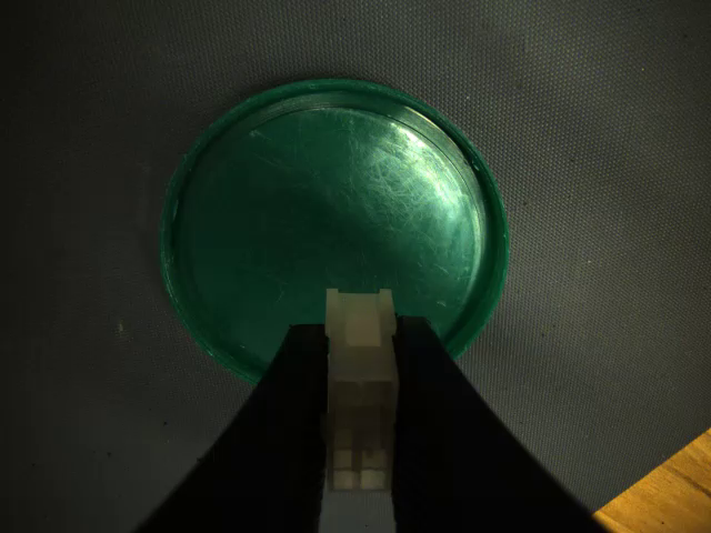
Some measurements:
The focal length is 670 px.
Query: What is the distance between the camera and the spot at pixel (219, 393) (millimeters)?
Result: 200 mm.
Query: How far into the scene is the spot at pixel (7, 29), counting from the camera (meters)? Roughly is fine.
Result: 0.16 m.
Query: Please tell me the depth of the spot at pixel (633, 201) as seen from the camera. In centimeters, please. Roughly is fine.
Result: 18 cm.
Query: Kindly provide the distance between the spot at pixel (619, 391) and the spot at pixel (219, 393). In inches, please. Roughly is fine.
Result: 5 in.
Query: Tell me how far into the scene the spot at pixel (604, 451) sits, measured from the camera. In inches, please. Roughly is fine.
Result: 8 in.
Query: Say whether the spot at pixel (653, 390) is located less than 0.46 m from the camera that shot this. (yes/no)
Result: Yes.
